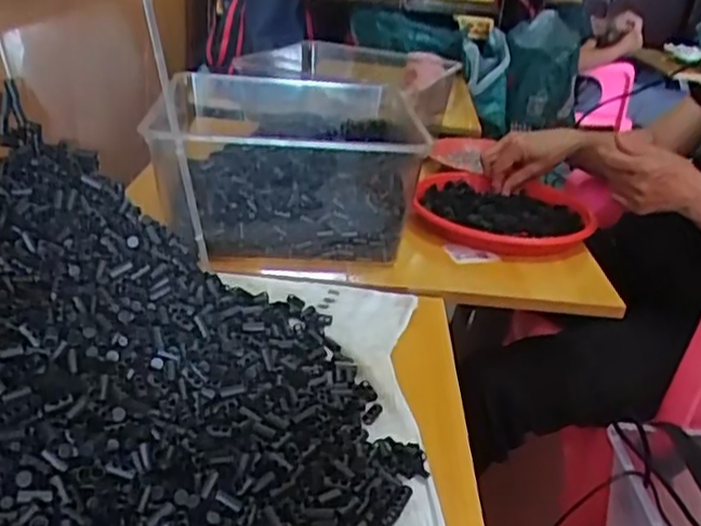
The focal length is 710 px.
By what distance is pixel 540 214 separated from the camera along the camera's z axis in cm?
95.4

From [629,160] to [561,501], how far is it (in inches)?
16.99

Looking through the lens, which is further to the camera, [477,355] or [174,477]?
[477,355]

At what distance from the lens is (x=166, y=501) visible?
426 millimetres

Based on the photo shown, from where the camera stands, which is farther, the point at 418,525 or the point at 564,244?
the point at 564,244

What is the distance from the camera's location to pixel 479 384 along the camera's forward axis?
901 mm

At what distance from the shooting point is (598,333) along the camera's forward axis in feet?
3.148

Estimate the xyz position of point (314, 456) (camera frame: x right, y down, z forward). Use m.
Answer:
(-0.025, 0.131, 0.480)

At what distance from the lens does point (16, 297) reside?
0.525 m

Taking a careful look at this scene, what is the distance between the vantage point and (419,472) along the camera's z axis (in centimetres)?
49.4

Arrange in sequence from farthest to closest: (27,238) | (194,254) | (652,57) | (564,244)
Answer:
(652,57) → (564,244) → (194,254) → (27,238)

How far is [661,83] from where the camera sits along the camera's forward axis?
7.988 feet

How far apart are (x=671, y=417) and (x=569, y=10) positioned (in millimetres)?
1664

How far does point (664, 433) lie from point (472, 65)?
3.965 ft

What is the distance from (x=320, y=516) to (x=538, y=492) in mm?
522

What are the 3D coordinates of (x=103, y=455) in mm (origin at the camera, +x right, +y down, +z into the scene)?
(-153, 119, 436)

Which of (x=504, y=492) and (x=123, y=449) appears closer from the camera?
(x=123, y=449)

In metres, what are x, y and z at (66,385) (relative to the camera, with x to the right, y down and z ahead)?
(-0.181, 0.078, 0.450)

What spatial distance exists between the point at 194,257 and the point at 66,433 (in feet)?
0.742

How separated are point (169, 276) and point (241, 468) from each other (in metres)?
0.188

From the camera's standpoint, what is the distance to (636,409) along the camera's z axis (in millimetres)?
981

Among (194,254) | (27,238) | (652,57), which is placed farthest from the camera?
(652,57)

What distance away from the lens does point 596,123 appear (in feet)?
7.710
